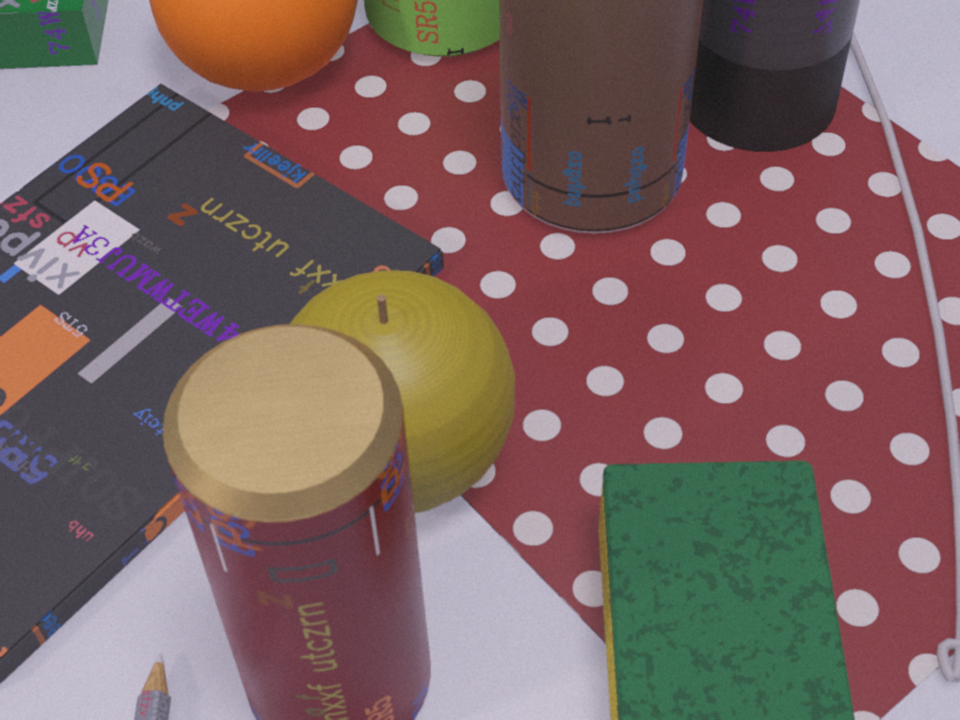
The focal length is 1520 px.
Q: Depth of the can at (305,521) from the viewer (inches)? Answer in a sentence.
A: It's roughly 12.7 inches from the lens.
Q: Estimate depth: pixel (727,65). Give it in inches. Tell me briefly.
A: Maybe 21.2 inches.
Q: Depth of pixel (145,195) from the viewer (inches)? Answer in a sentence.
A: It's about 21.4 inches away.
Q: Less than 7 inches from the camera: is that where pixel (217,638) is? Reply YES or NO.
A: NO.
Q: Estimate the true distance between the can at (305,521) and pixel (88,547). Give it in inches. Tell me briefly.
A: Close to 6.2 inches.
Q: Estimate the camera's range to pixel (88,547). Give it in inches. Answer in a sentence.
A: It's roughly 17.9 inches from the lens.
